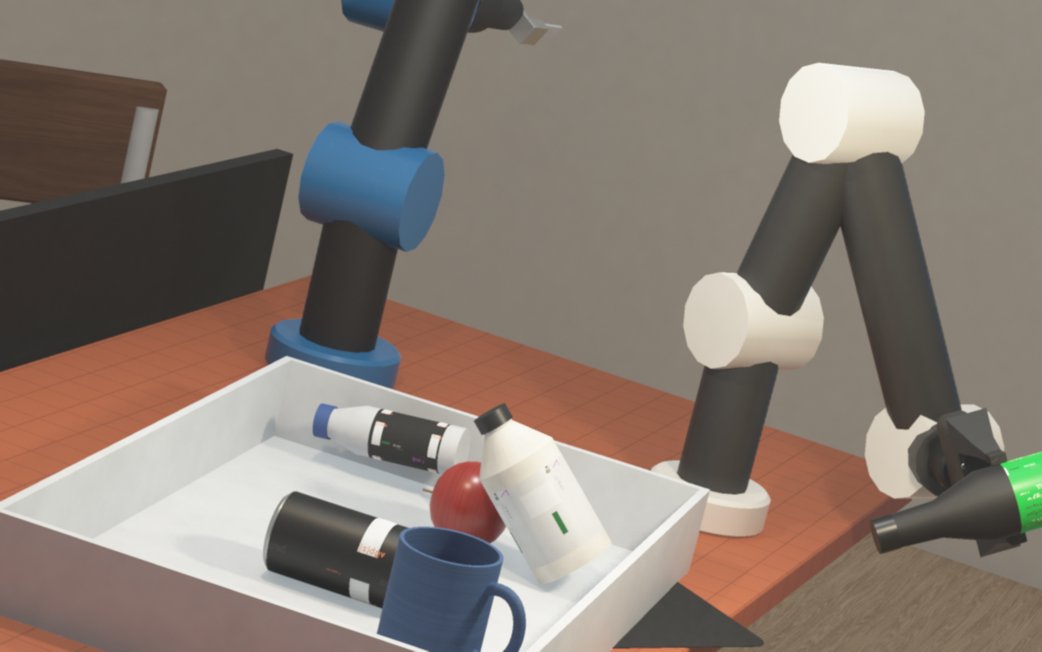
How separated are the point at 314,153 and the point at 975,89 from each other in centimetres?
278.7

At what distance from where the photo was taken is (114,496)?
2549 mm

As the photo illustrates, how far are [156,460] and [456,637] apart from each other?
1.174 feet

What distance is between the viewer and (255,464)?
2.809 metres

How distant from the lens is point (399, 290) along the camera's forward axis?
6114 mm

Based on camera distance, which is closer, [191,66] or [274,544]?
[274,544]

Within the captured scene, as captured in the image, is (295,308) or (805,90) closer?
(805,90)

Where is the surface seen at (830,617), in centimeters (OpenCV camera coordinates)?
(50.8, 47.7, 532.7)

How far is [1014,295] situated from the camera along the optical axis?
5.695m

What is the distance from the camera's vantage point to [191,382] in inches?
118.52

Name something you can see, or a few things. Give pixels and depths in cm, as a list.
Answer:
- can (331, 547): 250.8 cm

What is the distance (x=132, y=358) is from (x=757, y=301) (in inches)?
23.53

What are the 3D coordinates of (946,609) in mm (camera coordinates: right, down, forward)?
(723, 481, 5517)

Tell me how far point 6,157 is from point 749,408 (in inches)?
50.39

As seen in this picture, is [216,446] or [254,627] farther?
[216,446]

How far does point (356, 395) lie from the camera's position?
2.871m

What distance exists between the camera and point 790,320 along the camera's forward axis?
2.904 m

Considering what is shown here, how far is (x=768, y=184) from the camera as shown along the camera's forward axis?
582.4 centimetres
